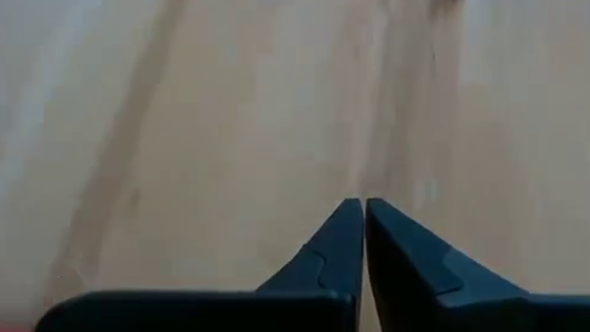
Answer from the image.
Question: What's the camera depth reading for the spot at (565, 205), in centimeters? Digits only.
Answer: 15.4

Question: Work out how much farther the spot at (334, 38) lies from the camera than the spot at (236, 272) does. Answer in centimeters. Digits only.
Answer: 2.5

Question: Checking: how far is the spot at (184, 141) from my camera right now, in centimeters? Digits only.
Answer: 16.1

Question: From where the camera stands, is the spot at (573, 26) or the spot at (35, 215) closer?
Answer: spot at (35, 215)

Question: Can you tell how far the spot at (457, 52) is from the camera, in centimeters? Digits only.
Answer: 17.2

